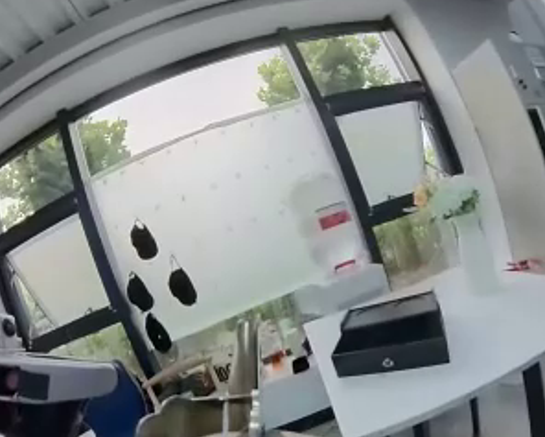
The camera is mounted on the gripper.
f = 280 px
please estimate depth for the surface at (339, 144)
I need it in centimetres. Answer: 190.9 centimetres.
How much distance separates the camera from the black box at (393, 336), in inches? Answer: 22.9 inches.
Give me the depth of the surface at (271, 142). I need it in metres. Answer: 1.960 metres.
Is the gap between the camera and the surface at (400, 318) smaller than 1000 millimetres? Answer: Yes.
